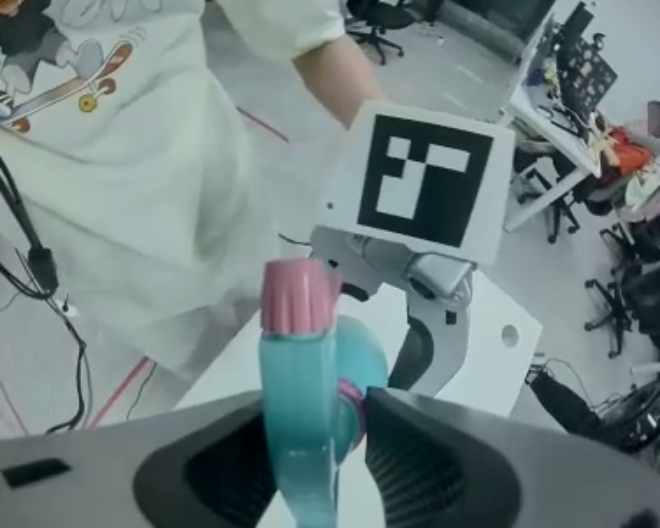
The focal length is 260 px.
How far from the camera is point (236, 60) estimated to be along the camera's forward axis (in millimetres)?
2060

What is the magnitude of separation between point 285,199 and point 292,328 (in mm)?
1623

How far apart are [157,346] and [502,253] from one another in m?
2.06

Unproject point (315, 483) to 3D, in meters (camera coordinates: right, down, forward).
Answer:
(-0.005, 0.079, 0.079)

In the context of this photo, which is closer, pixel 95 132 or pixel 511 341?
pixel 95 132

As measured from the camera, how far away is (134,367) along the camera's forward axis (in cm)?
105.9

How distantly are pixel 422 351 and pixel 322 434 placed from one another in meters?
0.11

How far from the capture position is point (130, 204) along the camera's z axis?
203mm

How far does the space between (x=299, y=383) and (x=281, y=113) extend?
220.5cm

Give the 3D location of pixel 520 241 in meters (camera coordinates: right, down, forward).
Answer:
(1.489, -0.178, 1.805)

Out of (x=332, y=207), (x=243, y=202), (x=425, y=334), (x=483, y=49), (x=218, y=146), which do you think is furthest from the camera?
(x=483, y=49)

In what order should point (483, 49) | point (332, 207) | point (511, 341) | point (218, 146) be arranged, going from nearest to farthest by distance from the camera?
point (332, 207) < point (218, 146) < point (511, 341) < point (483, 49)

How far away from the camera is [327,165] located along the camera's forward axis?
5.764 feet

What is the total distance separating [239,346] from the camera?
48.1 centimetres

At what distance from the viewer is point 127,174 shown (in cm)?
19.2

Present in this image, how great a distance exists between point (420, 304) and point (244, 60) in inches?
112.98

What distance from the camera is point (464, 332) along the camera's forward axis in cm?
15.2

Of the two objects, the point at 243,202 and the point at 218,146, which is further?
the point at 243,202

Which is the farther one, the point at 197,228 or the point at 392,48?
the point at 392,48

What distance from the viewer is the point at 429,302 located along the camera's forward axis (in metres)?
0.15

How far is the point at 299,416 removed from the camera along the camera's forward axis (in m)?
0.08

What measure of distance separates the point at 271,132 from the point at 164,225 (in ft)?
6.01

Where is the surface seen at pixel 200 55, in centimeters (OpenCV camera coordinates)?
(-12.7, -20.5, 20.4)
